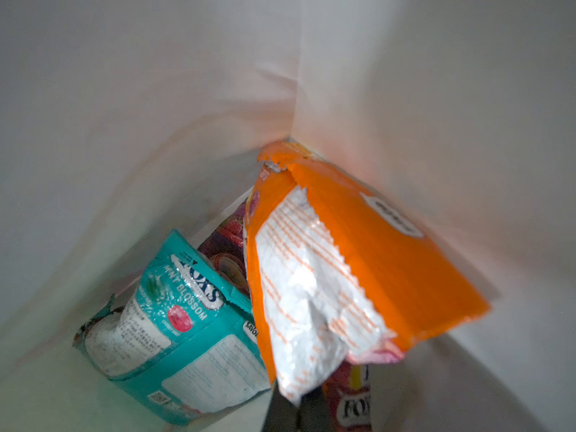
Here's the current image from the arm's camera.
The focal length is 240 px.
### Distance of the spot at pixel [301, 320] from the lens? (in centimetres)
7.0

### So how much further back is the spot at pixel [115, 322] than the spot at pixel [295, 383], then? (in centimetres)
8.5

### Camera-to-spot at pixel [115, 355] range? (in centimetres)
15.0

